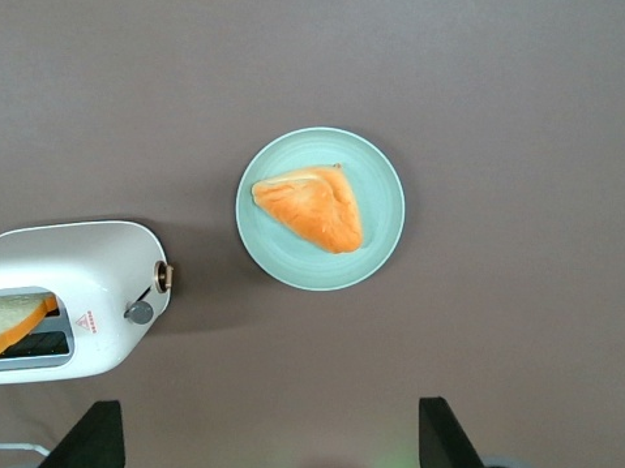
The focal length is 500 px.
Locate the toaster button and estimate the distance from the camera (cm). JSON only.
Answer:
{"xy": [140, 312], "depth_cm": 50.1}

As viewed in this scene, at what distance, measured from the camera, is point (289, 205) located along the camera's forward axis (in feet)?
1.88

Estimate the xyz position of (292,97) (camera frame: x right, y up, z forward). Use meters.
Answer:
(-0.023, 0.160, 0.582)

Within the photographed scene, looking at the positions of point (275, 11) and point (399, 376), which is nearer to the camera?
point (275, 11)

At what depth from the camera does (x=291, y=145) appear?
23.34 inches

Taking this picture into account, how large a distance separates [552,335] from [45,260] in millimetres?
611

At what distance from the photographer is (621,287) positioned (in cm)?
63.8

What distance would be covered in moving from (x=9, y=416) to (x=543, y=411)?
0.75m

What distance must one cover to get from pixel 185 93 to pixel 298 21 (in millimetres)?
154

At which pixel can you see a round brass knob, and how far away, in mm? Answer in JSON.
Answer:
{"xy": [162, 278], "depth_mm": 599}

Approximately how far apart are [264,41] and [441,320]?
1.344 feet

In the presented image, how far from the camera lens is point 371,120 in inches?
23.14

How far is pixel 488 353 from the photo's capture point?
669 millimetres

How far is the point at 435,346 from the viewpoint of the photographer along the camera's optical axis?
668 millimetres

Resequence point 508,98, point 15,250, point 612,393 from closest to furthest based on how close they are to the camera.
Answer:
point 15,250, point 508,98, point 612,393

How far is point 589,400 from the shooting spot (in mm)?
685

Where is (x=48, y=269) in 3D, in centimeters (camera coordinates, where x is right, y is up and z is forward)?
(-25.6, -3.4, 48.4)

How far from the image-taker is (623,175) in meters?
0.60

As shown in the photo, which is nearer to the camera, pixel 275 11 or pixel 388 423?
pixel 275 11
